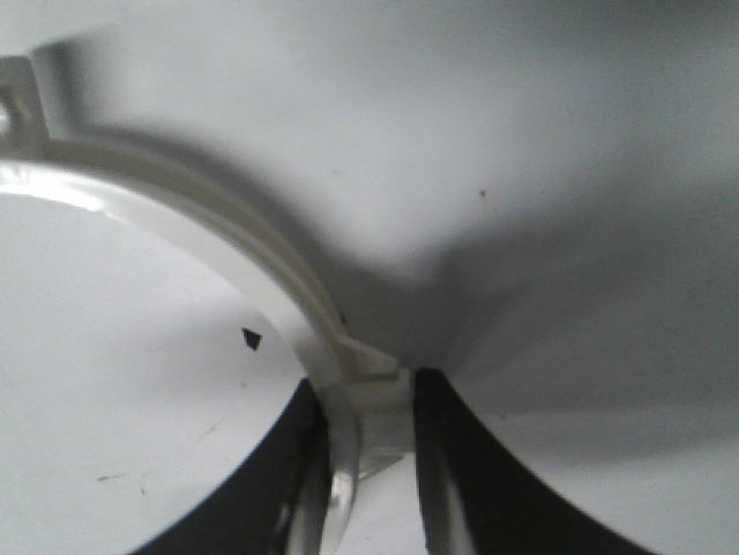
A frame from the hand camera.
Out of the point at (x=733, y=213) and the point at (x=172, y=485), closest to the camera is the point at (x=733, y=213).
In this image, the depth of the point at (x=498, y=121) is roughly 11 cm.
Comparing how far the point at (x=239, y=404) and the point at (x=228, y=266) are from the camera, the nearer is the point at (x=228, y=266).
